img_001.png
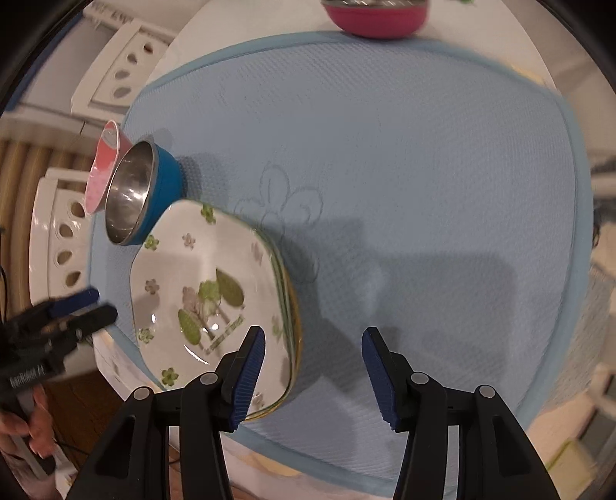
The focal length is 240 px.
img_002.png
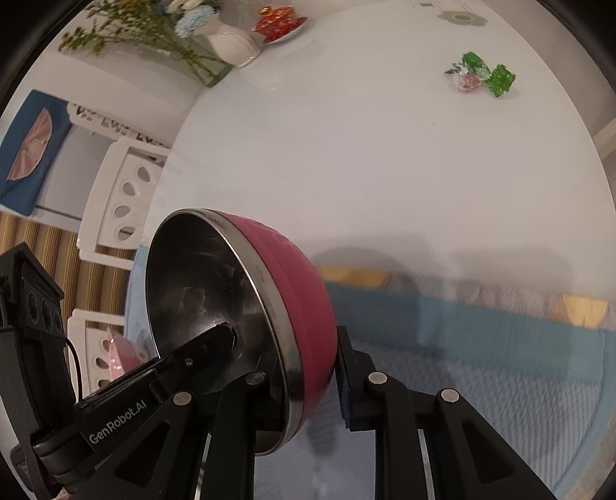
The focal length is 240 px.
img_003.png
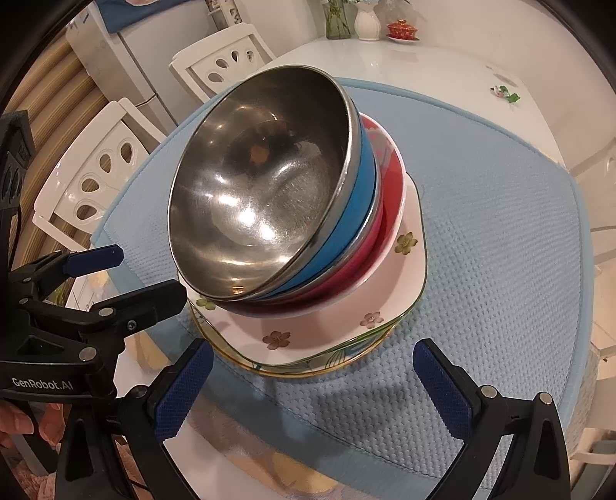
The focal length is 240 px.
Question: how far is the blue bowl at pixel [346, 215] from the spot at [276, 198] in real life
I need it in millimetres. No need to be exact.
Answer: 65 millimetres

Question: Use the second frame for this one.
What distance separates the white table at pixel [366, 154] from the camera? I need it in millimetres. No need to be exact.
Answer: 188 millimetres

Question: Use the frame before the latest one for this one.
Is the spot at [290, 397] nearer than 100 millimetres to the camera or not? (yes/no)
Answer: yes

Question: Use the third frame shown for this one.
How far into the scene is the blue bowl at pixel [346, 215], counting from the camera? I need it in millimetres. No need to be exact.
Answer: 81 millimetres

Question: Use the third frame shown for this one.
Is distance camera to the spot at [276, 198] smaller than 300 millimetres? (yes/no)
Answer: yes

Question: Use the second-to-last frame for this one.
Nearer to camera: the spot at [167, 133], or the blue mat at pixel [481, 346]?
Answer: the blue mat at pixel [481, 346]

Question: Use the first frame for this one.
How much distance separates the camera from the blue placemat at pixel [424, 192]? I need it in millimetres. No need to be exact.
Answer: 125 millimetres

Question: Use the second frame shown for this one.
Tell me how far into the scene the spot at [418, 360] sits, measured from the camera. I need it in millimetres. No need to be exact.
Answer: 129 millimetres

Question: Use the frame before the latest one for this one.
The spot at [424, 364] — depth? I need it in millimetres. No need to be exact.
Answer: 126 millimetres

